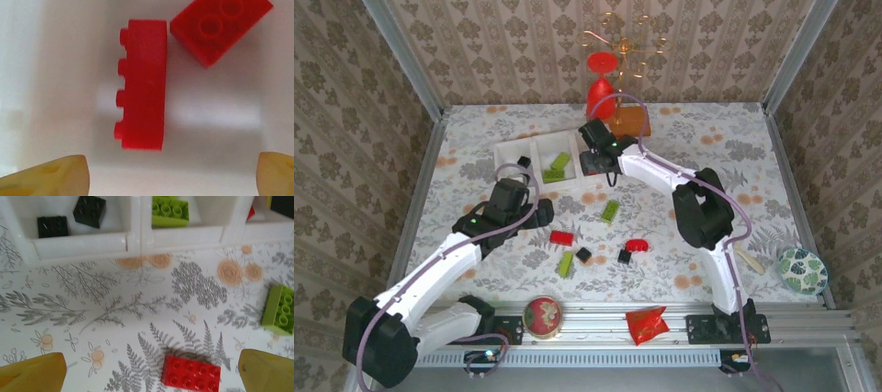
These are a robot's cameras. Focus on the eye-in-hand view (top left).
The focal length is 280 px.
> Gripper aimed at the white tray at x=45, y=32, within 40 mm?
nope
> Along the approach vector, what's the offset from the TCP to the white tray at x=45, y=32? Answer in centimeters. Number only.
2.4
